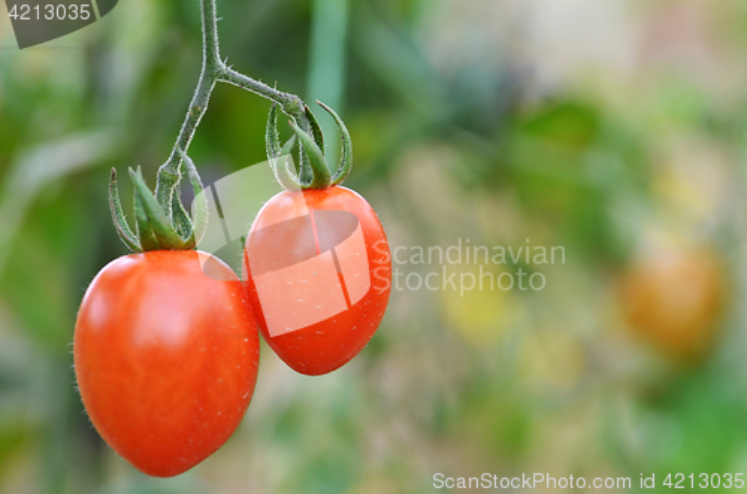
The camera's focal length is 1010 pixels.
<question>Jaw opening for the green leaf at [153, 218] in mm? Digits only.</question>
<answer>5</answer>
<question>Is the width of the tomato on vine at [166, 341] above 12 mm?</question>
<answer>yes</answer>
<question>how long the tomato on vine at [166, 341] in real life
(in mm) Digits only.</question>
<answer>49</answer>
